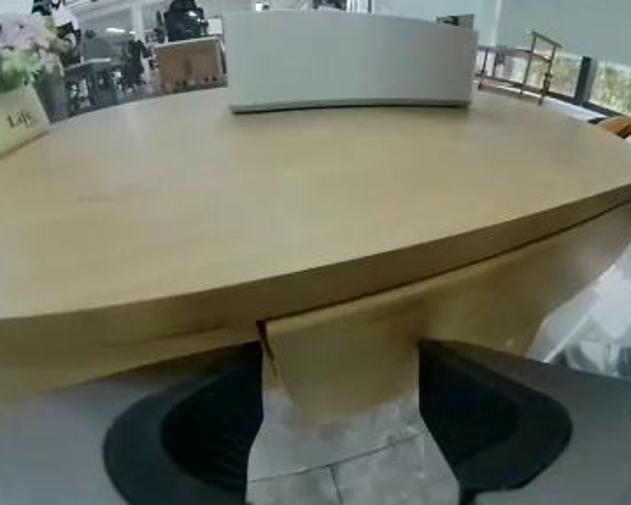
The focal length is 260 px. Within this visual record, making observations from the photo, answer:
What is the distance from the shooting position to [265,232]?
7.7cm

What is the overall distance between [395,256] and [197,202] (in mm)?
72

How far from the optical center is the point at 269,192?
3.79 inches

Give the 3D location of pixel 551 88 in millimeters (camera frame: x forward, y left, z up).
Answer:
(1331, -1819, 1222)

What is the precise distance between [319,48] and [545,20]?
8.387ft

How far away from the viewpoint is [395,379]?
0.328 ft

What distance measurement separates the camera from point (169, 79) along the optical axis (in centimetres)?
221.0

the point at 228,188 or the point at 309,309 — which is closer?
the point at 309,309

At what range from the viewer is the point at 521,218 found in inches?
3.05

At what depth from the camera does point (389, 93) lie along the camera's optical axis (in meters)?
0.22

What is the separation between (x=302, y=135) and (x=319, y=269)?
11.4cm

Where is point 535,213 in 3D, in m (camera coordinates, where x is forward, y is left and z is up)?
(0.079, -0.082, 0.012)

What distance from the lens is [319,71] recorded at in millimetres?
196

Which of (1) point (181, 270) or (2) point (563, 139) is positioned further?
(2) point (563, 139)

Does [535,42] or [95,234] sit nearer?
[95,234]

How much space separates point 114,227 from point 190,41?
3060mm

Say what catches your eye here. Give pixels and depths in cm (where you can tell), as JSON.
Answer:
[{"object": "long white box", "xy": [347, 60], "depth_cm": 19.3}, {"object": "wooden panel", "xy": [340, 363]}]

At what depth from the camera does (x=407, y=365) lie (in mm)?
99
